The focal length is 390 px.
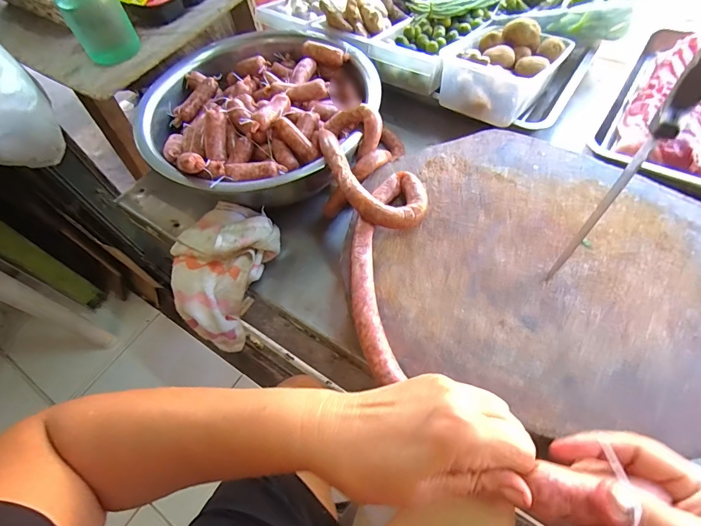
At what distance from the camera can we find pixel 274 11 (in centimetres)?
73.9

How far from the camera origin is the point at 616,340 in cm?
39.1

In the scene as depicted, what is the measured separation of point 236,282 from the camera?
53.2cm

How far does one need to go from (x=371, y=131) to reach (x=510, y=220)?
223mm

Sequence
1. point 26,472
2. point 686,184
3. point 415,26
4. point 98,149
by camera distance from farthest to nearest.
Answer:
point 98,149 > point 415,26 > point 686,184 > point 26,472

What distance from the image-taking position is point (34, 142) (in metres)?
0.676

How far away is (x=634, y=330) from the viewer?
39.6 centimetres

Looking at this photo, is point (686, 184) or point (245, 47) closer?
point (686, 184)

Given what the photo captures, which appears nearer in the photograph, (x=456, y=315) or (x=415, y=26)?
(x=456, y=315)

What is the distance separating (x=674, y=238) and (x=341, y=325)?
41.1 cm

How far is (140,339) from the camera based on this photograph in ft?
4.151

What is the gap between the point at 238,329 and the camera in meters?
0.574

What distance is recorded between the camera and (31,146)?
2.225 ft

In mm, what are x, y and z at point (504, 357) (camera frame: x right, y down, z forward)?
(156, 96, 391)

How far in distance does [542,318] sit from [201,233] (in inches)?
18.30

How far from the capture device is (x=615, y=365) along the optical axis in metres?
0.379

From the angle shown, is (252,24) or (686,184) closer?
(686,184)

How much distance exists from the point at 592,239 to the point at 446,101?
1.079ft

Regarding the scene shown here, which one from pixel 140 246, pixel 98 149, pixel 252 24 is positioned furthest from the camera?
pixel 98 149

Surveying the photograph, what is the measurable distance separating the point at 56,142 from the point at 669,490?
0.943 m

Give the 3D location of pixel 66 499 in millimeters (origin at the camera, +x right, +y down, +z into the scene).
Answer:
(-176, 146, 239)

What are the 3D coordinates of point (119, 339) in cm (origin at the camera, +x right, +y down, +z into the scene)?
(-73.7, 24.3, 123.1)

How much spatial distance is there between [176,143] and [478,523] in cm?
67.9
